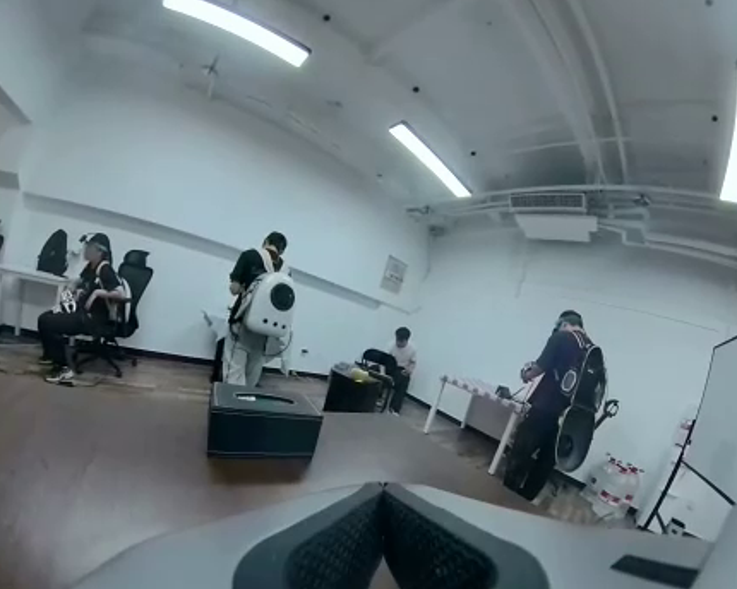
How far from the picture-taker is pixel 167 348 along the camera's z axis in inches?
113.99

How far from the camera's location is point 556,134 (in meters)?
2.424

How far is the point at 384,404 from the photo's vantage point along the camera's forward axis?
3410mm

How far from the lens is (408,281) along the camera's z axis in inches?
195.37

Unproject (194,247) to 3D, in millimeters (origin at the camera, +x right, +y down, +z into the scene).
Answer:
(-2179, -670, 3027)

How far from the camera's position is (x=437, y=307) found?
4681 mm

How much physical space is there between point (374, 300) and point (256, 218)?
232.0cm

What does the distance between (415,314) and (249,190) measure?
349.4 cm

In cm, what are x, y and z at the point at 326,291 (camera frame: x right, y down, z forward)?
(-66.3, -4.9, 414.2)

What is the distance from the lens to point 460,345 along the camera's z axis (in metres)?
4.112

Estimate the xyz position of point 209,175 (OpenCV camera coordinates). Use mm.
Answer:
(-1972, -1572, 3010)

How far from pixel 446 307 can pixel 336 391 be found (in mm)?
2687

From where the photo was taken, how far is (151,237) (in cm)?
271.7

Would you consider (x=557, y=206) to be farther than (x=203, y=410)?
Yes

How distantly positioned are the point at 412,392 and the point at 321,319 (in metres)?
2.143

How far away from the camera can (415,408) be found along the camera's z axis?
13.203ft

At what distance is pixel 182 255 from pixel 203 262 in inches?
10.67

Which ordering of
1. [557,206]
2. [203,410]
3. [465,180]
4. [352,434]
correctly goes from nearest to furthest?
1. [203,410]
2. [352,434]
3. [557,206]
4. [465,180]

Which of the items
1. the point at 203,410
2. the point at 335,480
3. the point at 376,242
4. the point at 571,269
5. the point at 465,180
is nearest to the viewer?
the point at 335,480

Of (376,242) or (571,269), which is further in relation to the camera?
(376,242)

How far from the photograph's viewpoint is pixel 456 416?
370.6 centimetres

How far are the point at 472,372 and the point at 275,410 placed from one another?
391.9 centimetres

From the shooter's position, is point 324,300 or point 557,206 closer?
point 557,206
